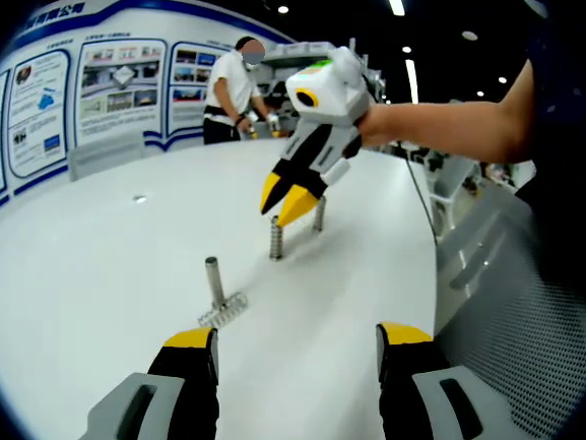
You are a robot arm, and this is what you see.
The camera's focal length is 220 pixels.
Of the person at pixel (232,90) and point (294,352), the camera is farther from the person at pixel (232,90).
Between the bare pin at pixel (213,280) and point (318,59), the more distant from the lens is point (318,59).
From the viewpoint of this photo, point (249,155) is 89 cm away.
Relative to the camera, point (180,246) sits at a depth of 28 cm.
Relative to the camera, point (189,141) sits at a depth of 214 cm.
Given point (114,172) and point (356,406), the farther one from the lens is point (114,172).
